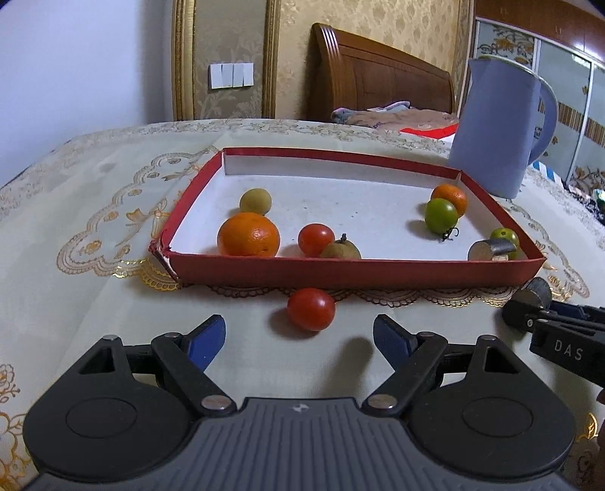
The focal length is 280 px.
Any idea how wide the red tomato at <312, 309> is?
Best guess: 1.1 inches.
Guess how far the wooden headboard is from the lens.
Its depth is about 45.9 inches.
What's the straight distance from the red shallow box at <370, 198> over to the lavender electric kettle at <494, 147>?
Estimated: 10.3 inches.
What's the camera's distance to the red shallow box?
Somewhere near 11.9 inches.
